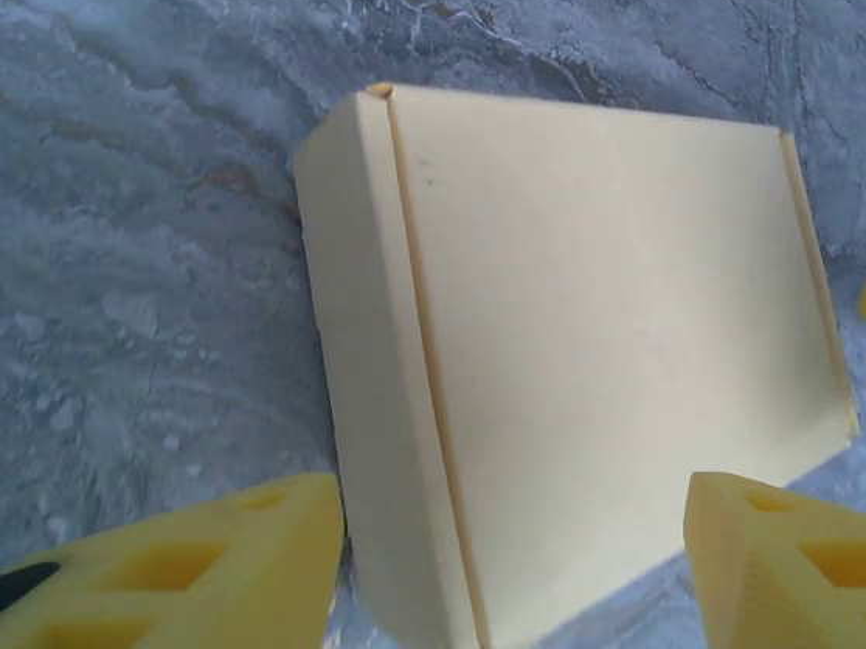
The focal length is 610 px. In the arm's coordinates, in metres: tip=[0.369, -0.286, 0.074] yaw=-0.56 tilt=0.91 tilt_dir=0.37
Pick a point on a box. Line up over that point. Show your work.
Box: pixel (575, 303)
Where the gripper would land: (462, 497)
Offset right in the picture ~ 0.026 m
Offset up in the picture ~ 0.036 m
Picture right, in the arm's axes = (cos(yaw), sin(yaw)) = (cos(-0.56), sin(-0.56)) = (0.847, -0.531)
Picture up, in the arm's axes = (-sin(yaw), cos(yaw)) = (0.531, 0.847)
Move = offset right * picture right + offset up * picture up = 0.026 * (0.847, -0.531) + 0.036 * (0.531, 0.847) = (0.041, 0.017) m
Target = tip + move = (0.369, -0.286) + (0.041, 0.017) = (0.410, -0.269) m
Length of the move = sqrt(0.041**2 + 0.017**2) = 0.044 m
Lined up before the move (within 0.02 m)? 0.044 >= 0.02, so no
